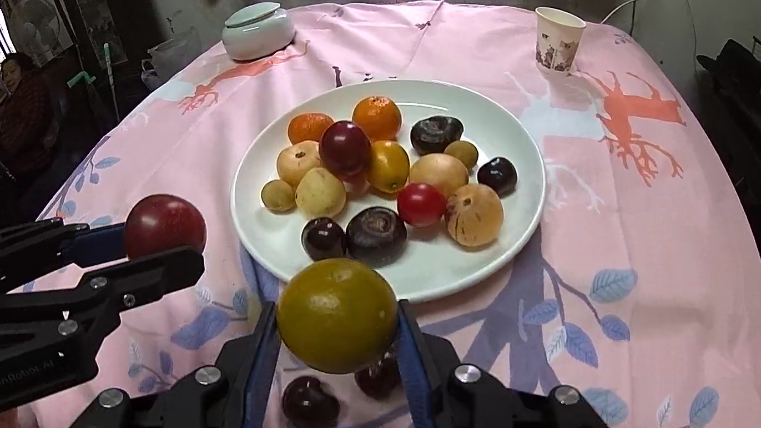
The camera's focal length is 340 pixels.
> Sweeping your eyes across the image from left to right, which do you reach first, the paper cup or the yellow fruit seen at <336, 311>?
The yellow fruit
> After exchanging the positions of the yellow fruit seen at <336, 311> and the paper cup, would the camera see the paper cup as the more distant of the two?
No
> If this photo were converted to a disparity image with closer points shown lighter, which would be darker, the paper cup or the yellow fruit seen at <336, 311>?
The paper cup
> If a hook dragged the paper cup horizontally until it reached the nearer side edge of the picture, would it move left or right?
Right
